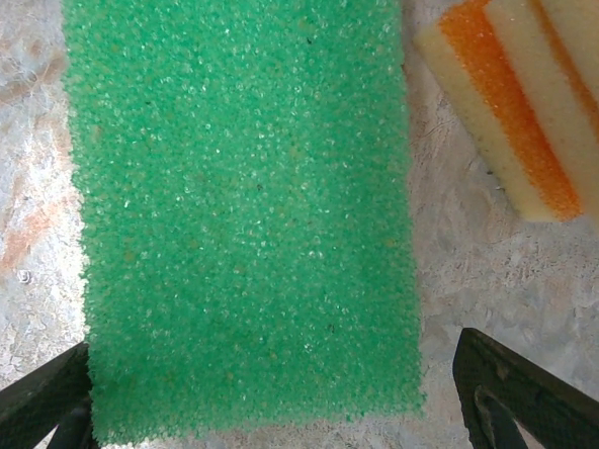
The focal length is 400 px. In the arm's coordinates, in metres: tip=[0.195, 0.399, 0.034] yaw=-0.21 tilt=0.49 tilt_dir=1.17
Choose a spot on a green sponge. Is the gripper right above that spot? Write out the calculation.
Green sponge: at (245, 196)
Spot straight below the gripper: (278, 322)
Error right in the image ≈ -0.010 m
Error up in the image ≈ 0.037 m
Image right, in the arm's axes = (cos(yaw), sin(yaw)) = (cos(-0.21), sin(-0.21)) = (0.978, -0.208)
Image up, in the arm's axes = (-sin(yaw), cos(yaw)) = (0.208, 0.978)
Move = error right · image right + error up · image up = -0.010 · (0.978, -0.208) + 0.037 · (0.208, 0.978) = (-0.002, 0.038) m
Goal = tip + move = (0.195, 0.399) + (-0.002, 0.038) = (0.193, 0.437) m
Length of the move = √((-0.002)² + 0.038²) = 0.038 m
Lined up (within 0.02 m)? 0.038 ≥ 0.02, so no
